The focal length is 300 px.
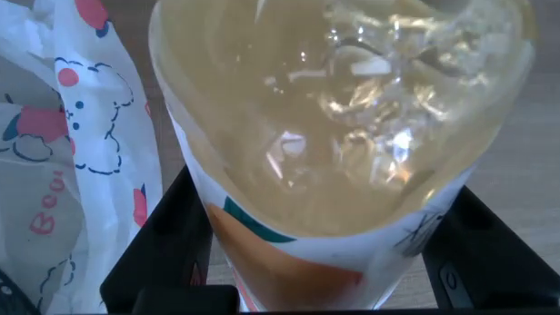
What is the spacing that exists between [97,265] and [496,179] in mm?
385

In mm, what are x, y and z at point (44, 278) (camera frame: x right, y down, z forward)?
(-180, 92, 225)

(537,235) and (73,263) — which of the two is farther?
(537,235)

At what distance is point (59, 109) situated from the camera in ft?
0.800

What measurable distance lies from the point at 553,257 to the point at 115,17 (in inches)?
20.03

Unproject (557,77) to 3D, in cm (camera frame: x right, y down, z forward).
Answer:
(36.4, -10.5, 38.2)

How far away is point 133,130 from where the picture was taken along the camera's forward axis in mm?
189

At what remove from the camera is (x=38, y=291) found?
0.222 metres

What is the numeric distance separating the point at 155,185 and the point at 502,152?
0.366 meters

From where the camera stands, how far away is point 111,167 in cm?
18.5

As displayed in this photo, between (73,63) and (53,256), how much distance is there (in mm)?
152

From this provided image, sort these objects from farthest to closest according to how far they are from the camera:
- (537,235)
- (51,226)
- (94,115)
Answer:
(537,235) → (51,226) → (94,115)

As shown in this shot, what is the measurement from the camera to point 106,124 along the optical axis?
7.15 inches

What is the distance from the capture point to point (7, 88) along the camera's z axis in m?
0.234

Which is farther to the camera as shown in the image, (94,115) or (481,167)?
(481,167)

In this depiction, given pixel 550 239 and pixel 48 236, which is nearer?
pixel 48 236

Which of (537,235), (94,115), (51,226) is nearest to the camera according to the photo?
(94,115)

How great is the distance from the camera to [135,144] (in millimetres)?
189

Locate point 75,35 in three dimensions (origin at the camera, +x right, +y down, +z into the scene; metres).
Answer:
(-0.126, -0.075, 0.182)

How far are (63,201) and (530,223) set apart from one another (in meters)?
0.458

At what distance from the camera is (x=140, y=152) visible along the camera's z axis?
191 millimetres

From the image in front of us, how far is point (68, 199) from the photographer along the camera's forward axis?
23.7 centimetres

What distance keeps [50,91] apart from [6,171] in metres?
0.071
